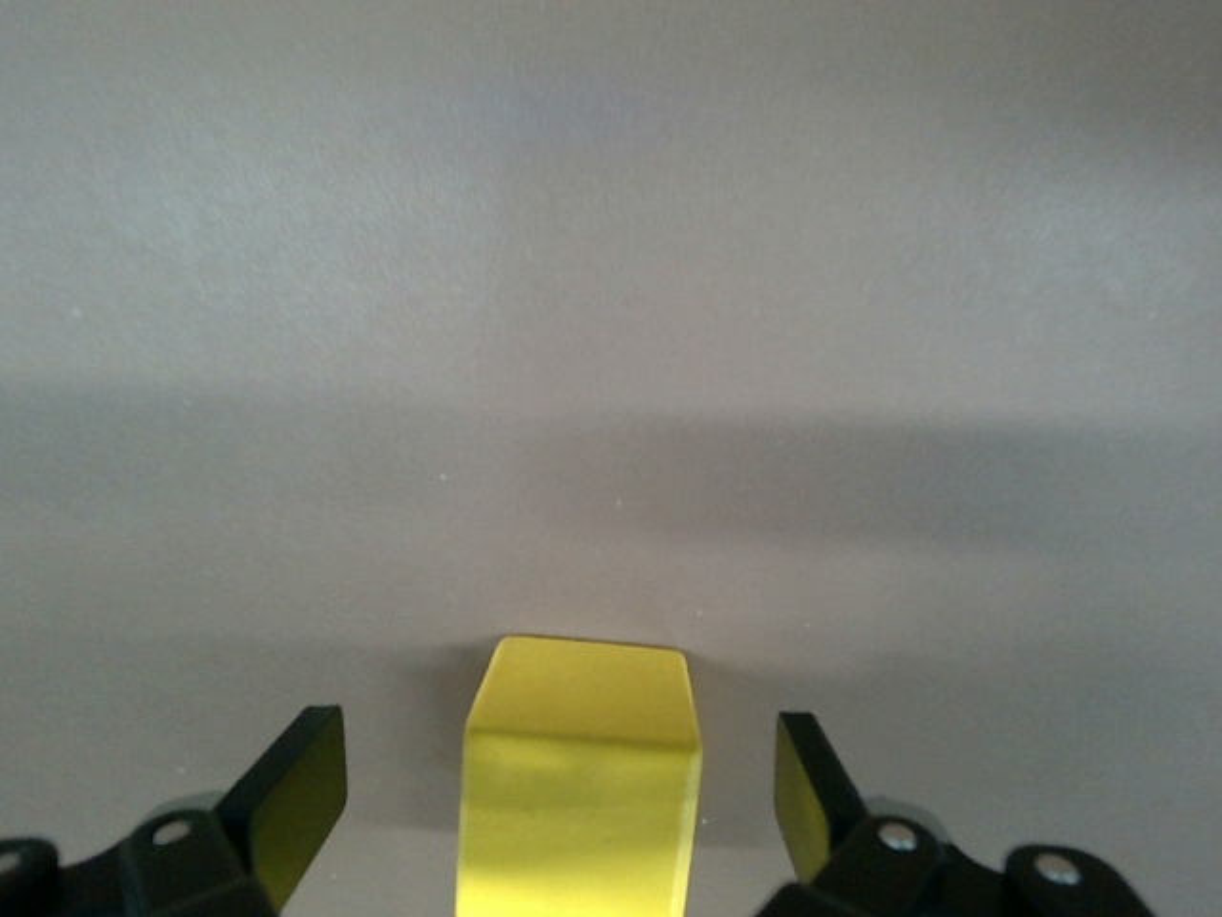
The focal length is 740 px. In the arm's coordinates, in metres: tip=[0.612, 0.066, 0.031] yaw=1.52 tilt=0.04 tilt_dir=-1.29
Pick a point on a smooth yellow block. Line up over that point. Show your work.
Smooth yellow block: at (583, 734)
Where the gripper would land: (567, 730)
Gap right in the image ≈ 0.004 m
Gap up in the image ≈ 0.004 m
Image right, in the arm's axes = (cos(yaw), sin(yaw)) = (cos(1.52), sin(1.52)) = (0.051, 0.999)
Image up, in the arm's axes = (-sin(yaw), cos(yaw)) = (-0.999, 0.051)
Move = gap right · image right + gap up · image up = 0.004 · (0.051, 0.999) + 0.004 · (-0.999, 0.051) = (-0.004, 0.004) m
Target = tip + move = (0.612, 0.066) + (-0.004, 0.004) = (0.608, 0.070) m
Distance to move = √((-0.004)² + 0.004²) = 0.006 m
Already lined up (within 0.02 m)? 0.006 < 0.02, so yes
